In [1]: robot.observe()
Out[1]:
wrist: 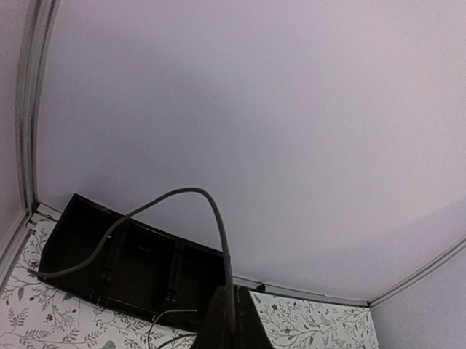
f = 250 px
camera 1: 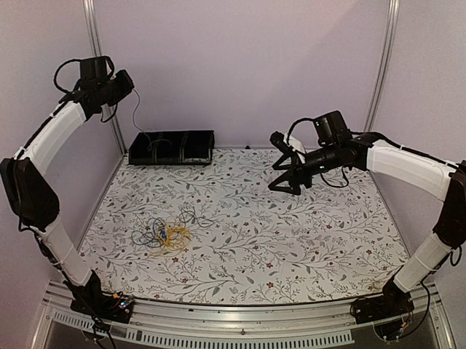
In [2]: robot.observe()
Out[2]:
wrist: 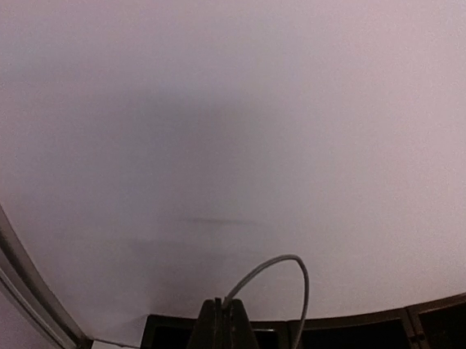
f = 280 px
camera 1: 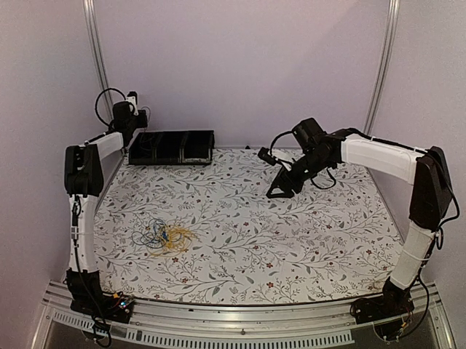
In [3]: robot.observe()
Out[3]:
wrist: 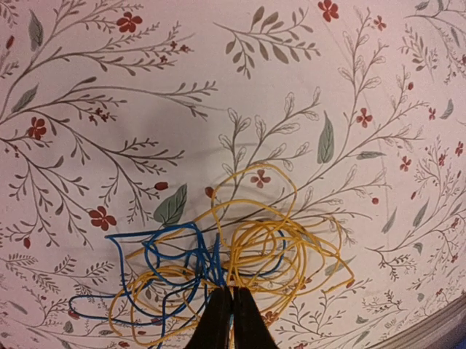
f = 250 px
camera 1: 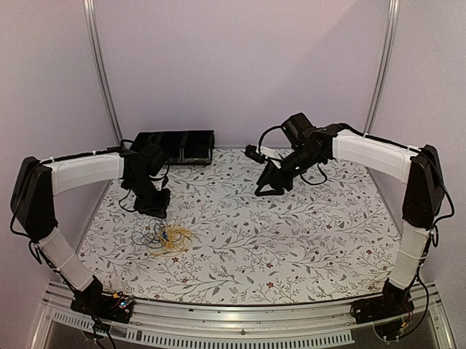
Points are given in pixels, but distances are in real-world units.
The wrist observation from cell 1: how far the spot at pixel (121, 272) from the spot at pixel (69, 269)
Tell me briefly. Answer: Estimated: 10.9 cm.
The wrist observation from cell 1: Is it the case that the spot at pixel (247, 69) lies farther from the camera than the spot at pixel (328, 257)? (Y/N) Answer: N.
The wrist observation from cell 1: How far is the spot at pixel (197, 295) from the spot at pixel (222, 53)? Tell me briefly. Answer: The distance is about 47.9 cm.
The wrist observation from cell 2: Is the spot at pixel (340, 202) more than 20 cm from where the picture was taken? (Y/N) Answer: N.
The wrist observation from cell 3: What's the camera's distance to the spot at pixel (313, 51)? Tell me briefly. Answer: It's roughly 14.0 cm from the lens.
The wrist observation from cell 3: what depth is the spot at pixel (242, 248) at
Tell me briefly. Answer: It's 16.7 cm away.
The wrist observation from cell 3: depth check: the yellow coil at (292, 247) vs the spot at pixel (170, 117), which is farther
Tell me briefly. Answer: The yellow coil at (292, 247) lies farther out.
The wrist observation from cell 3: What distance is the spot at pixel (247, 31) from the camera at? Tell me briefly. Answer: It's about 13.2 cm away.
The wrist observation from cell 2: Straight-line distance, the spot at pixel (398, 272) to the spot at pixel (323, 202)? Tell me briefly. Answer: About 11.2 cm apart.
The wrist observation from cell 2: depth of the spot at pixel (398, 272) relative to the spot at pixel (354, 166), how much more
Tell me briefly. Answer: Close to 5.3 cm.
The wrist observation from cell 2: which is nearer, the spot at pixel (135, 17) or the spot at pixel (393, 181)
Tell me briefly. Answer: The spot at pixel (135, 17) is the nearer one.
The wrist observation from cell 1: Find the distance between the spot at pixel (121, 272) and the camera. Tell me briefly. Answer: It's 44.6 cm away.
